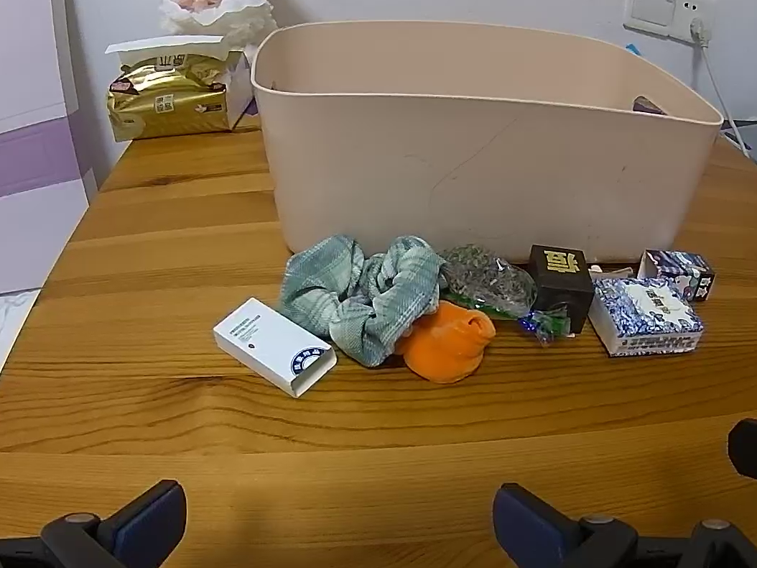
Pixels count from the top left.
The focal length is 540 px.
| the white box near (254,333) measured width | 3.3 cm |
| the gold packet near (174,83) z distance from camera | 47.7 cm |
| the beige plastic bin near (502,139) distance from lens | 24.7 cm |
